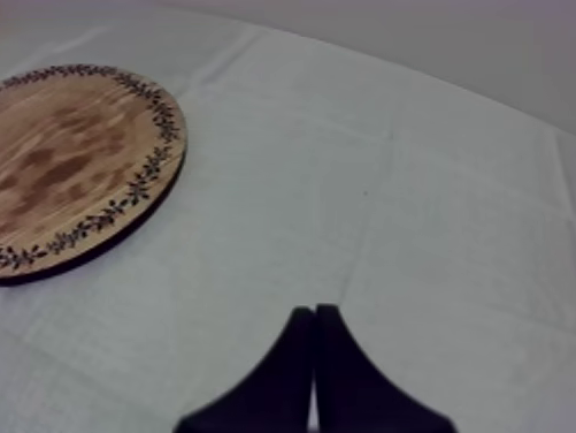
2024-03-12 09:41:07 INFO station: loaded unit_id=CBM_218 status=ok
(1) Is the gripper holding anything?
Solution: No, the gripper doesn't appear to be holding anything.
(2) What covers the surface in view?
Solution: A grey-white cloth
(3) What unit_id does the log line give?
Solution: CBM_218
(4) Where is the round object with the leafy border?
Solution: It is lying on top of the pale cloth.
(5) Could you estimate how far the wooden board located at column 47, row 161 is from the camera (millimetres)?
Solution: About 357 mm
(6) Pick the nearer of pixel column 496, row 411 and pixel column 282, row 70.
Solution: Pixel column 496, row 411
